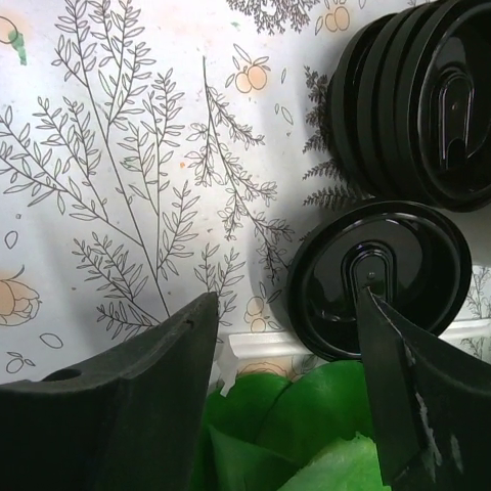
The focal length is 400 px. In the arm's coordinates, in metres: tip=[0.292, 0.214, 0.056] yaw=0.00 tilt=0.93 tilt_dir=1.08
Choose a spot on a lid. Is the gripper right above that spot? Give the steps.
Lid: at (400, 250)
Where the gripper would land: (237, 284)
Gap right in the picture ≈ 0.075 m
Gap up in the picture ≈ 0.015 m
Picture right, in the arm's axes = (cos(yaw), sin(yaw)) = (cos(0.00), sin(0.00)) = (1.000, 0.000)
Picture up, in the arm's axes = (-sin(yaw), cos(yaw)) = (0.000, 1.000)
Move = gap right · picture right + gap up · picture up = 0.075 · (1.000, 0.000) + 0.015 · (0.000, 1.000) = (0.075, 0.015) m
New position = tip + move = (0.292, 0.214) + (0.075, 0.015) = (0.367, 0.229) m
Distance to move = √(0.075² + 0.015²) = 0.076 m
Lined up (within 0.02 m)? 0.076 ≥ 0.02, so no
